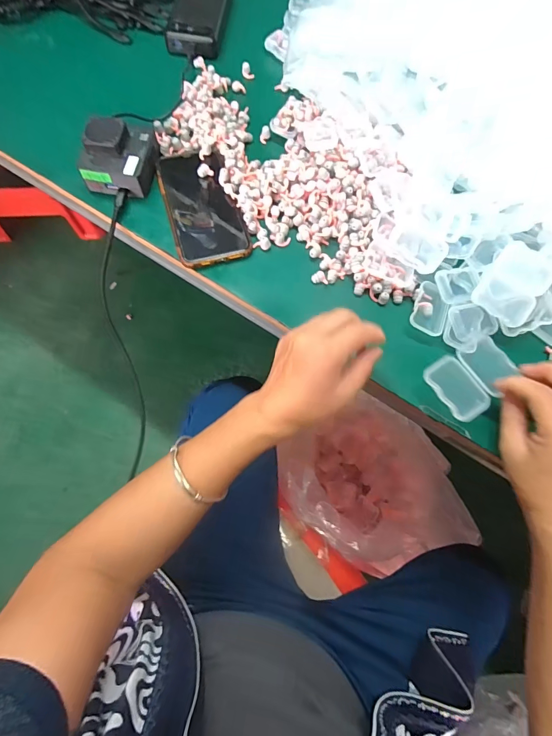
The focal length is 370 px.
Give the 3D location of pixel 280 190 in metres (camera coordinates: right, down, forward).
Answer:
(0.005, -0.202, 0.417)

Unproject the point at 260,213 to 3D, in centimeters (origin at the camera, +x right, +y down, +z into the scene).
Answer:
(-1.8, -17.6, 41.6)

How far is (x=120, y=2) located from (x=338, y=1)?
302 millimetres

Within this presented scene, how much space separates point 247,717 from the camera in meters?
0.27

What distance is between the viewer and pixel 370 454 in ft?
2.67

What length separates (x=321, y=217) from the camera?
1.356 feet

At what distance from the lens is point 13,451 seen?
1.10 meters

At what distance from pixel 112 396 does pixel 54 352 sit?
211mm

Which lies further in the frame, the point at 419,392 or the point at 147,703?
the point at 419,392

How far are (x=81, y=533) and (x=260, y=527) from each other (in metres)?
0.24

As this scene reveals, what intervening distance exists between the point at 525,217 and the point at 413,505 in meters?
0.60

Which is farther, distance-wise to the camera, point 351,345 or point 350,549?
point 350,549

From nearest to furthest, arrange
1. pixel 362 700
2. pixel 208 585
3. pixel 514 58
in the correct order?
pixel 362 700
pixel 208 585
pixel 514 58

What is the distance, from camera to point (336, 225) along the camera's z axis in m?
0.41

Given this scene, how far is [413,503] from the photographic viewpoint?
78.8 centimetres

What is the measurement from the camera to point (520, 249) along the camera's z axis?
1.258 ft

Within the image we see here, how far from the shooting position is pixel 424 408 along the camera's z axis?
36.1 cm

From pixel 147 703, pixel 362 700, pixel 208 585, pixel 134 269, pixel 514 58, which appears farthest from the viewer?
pixel 134 269

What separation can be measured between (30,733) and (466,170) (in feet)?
1.93

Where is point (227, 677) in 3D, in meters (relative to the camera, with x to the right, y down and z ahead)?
(-0.040, 0.254, 0.300)

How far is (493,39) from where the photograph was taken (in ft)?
1.57

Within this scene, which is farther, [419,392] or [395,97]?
[395,97]

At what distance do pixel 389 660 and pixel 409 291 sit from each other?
0.41 m
